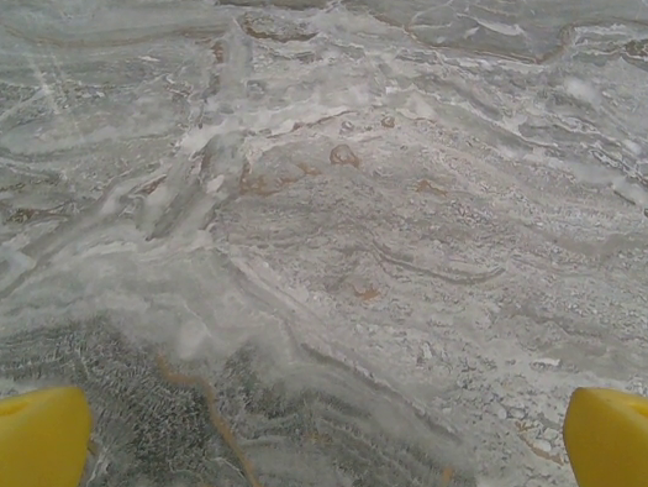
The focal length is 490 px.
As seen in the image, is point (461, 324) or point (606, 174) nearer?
point (461, 324)

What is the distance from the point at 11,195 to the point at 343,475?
0.606 feet

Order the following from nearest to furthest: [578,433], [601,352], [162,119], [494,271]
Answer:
[578,433], [601,352], [494,271], [162,119]

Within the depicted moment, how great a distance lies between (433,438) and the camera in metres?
0.15

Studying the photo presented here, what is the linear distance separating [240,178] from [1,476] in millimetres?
164

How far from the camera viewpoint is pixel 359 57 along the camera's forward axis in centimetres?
28.0

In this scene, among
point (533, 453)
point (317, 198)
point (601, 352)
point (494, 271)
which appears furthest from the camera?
point (317, 198)

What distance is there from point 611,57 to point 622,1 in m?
0.07

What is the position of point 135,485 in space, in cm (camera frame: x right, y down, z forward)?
(-5.6, 7.2, 14.4)

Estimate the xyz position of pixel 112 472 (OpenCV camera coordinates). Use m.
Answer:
(-0.064, 0.069, 0.146)

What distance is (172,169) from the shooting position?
0.734 feet

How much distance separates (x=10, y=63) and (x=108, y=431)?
236 millimetres

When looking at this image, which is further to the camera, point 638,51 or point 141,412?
point 638,51

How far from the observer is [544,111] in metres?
0.25

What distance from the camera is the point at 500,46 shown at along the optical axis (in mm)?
288

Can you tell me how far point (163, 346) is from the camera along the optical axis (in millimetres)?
171

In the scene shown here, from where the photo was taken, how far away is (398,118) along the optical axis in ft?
0.81

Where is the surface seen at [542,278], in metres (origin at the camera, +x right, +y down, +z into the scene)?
(0.085, 0.014, 0.189)

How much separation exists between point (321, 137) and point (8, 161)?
0.15 m

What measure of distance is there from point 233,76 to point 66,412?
221mm

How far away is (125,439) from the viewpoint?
0.15 m

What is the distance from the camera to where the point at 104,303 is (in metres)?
0.18

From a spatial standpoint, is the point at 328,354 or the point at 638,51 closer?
the point at 328,354
